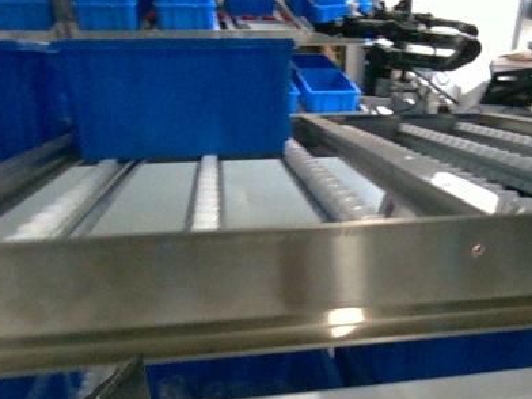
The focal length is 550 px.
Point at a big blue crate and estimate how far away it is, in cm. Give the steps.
Position in the image: (223, 98)
Edges: (72, 100), (287, 97)
Apparent size = sqrt((287 - 72)**2 + (100 - 97)**2) = 215 px
Real size ~ 30.4 cm
Distance from the camera = focal length * real size / apparent size = 550 * 30.4 / 215 = 77.8 cm
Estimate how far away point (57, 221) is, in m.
0.517
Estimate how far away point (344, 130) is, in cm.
95.8
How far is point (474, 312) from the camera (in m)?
0.425
